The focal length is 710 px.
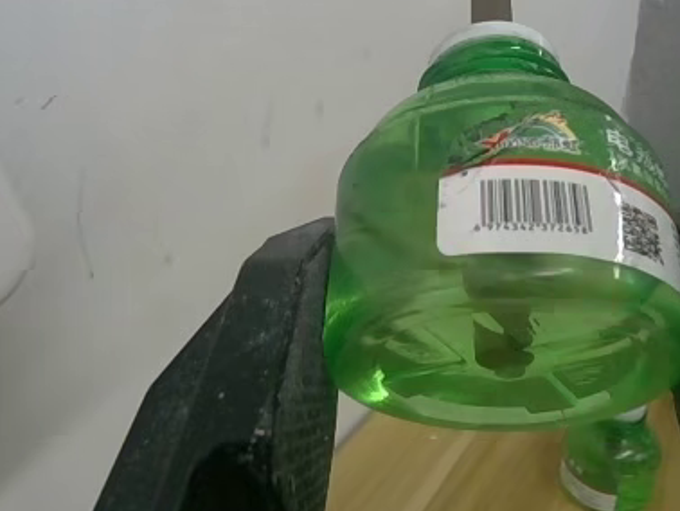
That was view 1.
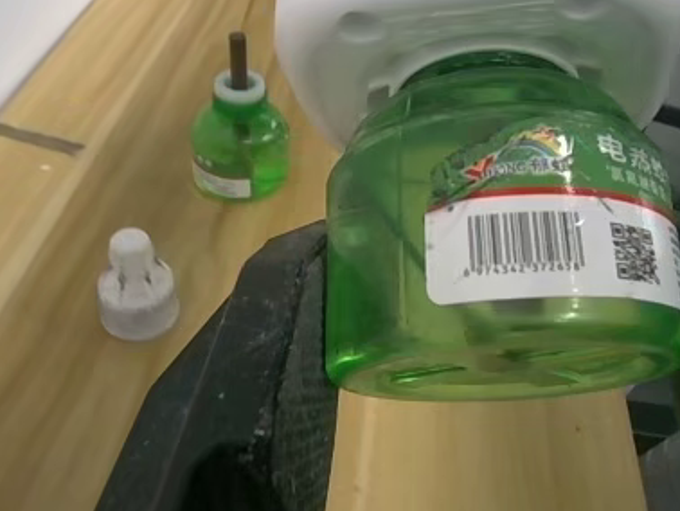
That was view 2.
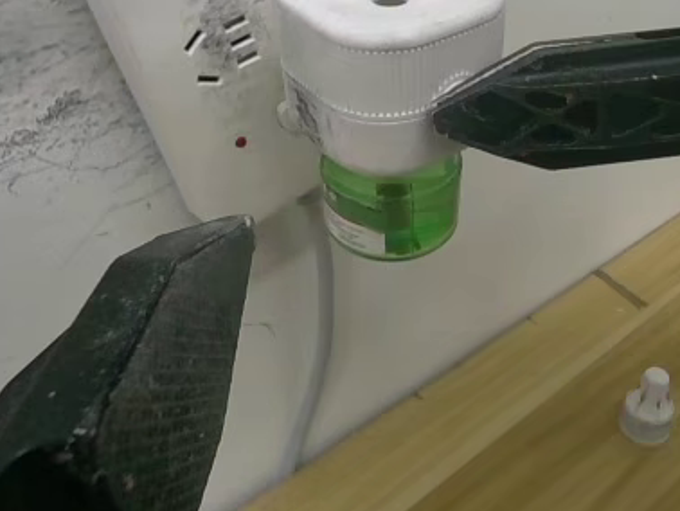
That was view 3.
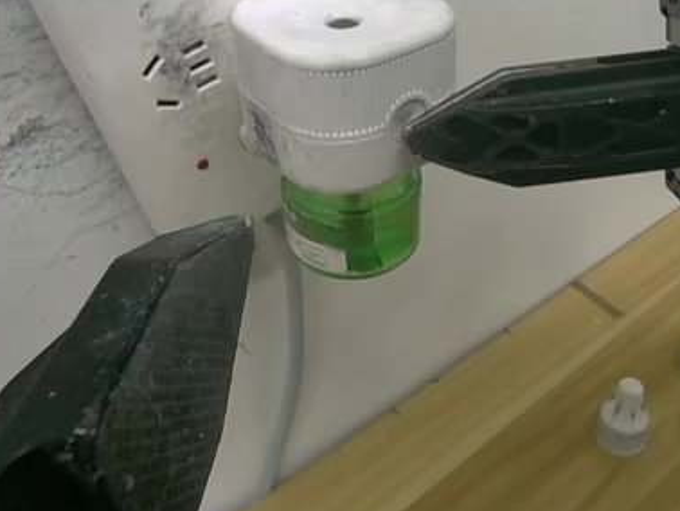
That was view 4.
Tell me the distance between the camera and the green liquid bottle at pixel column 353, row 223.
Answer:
7.5 inches
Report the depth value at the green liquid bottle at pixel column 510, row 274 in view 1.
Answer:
2.7 inches
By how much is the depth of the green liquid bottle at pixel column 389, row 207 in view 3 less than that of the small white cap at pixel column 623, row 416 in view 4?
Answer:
7.0 inches
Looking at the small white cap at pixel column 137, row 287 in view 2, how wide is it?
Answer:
1.0 inches
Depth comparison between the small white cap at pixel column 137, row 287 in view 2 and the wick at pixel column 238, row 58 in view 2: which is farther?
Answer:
the wick
